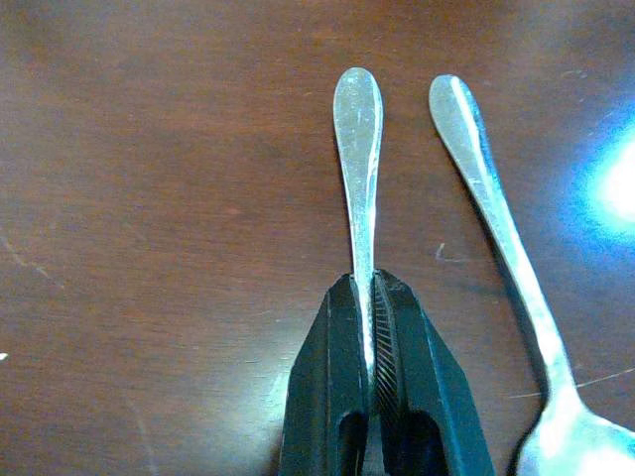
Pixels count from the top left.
**Which lies at a shorter distance from the camera: the spot at (597, 145) or the spot at (345, 276)?
a: the spot at (345, 276)
b: the spot at (597, 145)**
a

**Between the spot at (422, 138) and the spot at (41, 415), which is nearer the lens?
a: the spot at (41, 415)
b: the spot at (422, 138)**
a

**depth of the spot at (560, 227)
a: 4.6 inches
b: 6.7 inches
c: 2.2 inches
d: 3.2 inches**
a

**Need depth of the spot at (273, 220) from the camera.
a: 4.7 inches
b: 2.0 inches
c: 3.0 inches**
a

**How far into the scene is the spot at (609, 431), counting from the camera?
a: 1.7 inches
b: 3.6 inches**
b

**how far apart the spot at (560, 227) and the spot at (422, 138)
a: 0.4 inches
b: 0.2 inches
c: 1.9 inches
d: 0.9 inches**
c

**So how far is the spot at (273, 220) from the spot at (597, 145)?
a: 7.4 inches
b: 4.3 inches**
b

